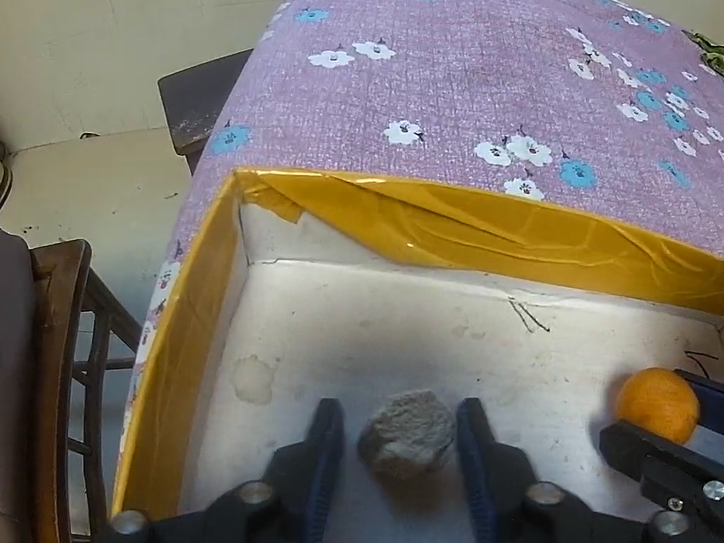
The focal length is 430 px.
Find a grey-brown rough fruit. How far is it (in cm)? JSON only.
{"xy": [406, 438], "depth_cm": 11.0}
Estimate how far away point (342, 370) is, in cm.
13.6
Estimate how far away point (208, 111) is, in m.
0.61
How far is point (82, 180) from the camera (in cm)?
113.7
